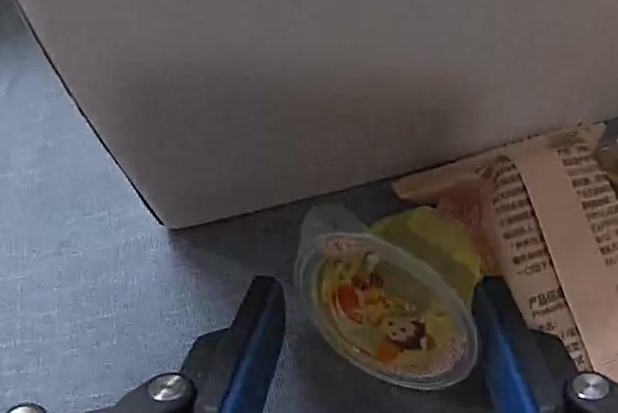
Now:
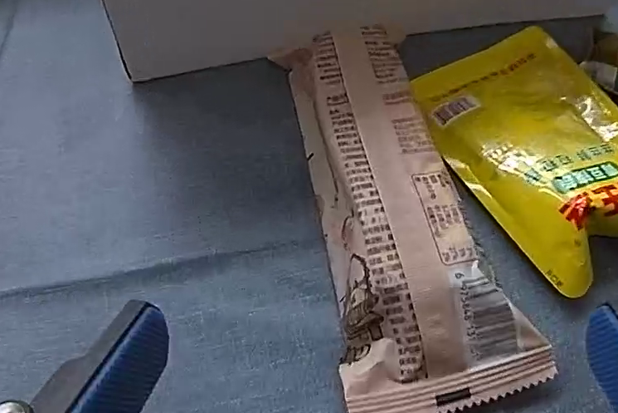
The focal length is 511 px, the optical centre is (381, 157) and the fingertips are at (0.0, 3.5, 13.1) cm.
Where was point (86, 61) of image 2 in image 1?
[94, 167]
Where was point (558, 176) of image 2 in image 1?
out of view
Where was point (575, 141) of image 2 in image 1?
out of view
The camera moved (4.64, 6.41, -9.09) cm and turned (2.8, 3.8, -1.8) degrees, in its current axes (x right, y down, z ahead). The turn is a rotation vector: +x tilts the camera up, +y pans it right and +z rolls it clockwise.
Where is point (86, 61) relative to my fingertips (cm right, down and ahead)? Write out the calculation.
Match in image 1: (94, 167)
Lens distortion: too large to triangulate
Depth ≈ 24.2 cm
Right of the camera ≈ -16.1 cm
Down from the camera ≈ -5.2 cm
Offset = (right, down, depth) - fingertips = (-16.1, -5.2, 24.2) - (0.0, 3.5, 13.1) = (-16.1, -8.7, 11.1) cm
If I closed now, would that point be between the fingertips? no
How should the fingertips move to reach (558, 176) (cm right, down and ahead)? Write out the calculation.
Match in image 1: out of view, so can't triangulate
Depth ≈ 18.8 cm
Right of the camera ≈ 6.8 cm
Down from the camera ≈ 0.7 cm
Offset = (right, down, depth) - fingertips = (6.8, 0.7, 18.8) - (0.0, 3.5, 13.1) = (6.8, -2.8, 5.7) cm
If I closed now, would that point be between the fingertips? no
